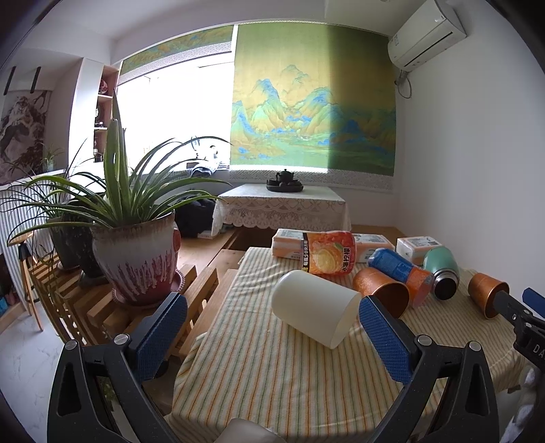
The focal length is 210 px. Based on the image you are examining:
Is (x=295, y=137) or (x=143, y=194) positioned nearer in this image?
(x=143, y=194)

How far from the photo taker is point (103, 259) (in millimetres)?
231

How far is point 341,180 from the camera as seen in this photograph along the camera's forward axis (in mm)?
1707

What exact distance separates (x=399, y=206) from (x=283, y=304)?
1.877 meters

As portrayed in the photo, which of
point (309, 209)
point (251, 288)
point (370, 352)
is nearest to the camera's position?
point (370, 352)

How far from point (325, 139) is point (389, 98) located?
30.45 inches

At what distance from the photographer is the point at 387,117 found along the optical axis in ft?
4.772

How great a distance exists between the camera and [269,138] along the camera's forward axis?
1.655m

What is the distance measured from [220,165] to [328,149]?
101.1 centimetres

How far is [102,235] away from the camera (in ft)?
0.725

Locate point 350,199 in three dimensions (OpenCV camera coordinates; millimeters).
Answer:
(680, -291, 1756)

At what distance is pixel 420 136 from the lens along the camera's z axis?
122.7 centimetres

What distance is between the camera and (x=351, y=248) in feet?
1.152

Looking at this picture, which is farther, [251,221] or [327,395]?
[251,221]

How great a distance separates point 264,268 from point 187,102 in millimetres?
2719

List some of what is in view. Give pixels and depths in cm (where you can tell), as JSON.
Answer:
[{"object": "copper cup", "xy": [382, 290]}, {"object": "white cup", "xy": [315, 317], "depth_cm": 21.0}, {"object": "potted plant", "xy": [136, 256], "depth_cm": 24.5}]

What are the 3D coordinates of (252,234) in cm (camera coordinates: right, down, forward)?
(-15.0, 1.9, 152.7)

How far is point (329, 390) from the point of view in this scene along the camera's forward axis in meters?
0.165
